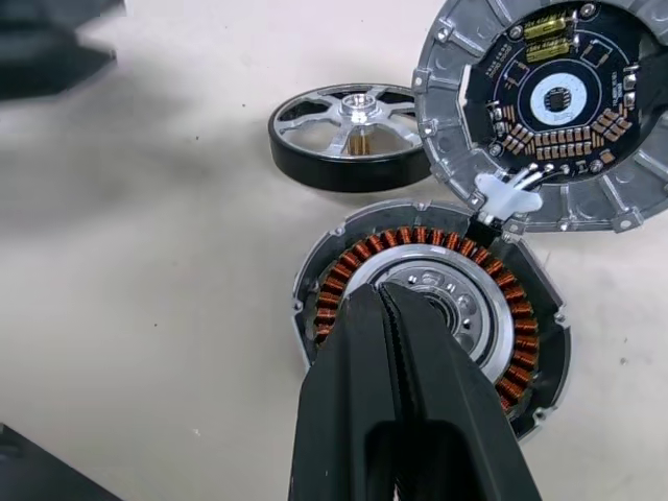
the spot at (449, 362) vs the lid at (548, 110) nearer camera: the spot at (449, 362)
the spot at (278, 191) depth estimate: 0.202 m
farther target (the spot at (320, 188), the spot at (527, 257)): the spot at (320, 188)
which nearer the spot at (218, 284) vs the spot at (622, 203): the spot at (622, 203)
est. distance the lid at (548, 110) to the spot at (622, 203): 0.038 m
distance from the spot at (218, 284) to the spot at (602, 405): 0.155 m
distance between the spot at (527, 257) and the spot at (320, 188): 0.084 m
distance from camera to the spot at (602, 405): 0.149 m
